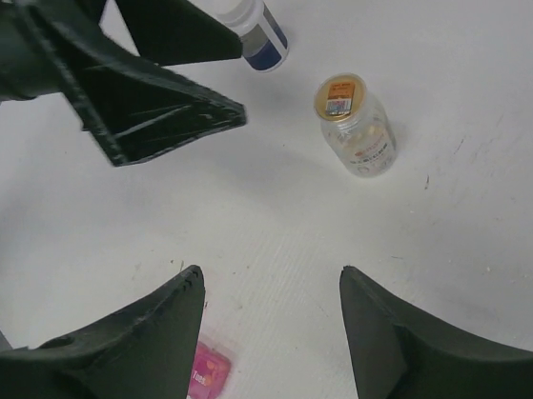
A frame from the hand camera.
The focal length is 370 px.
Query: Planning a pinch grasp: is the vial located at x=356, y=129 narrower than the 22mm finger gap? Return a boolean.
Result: false
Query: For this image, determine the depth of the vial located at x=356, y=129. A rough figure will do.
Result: roughly 272mm
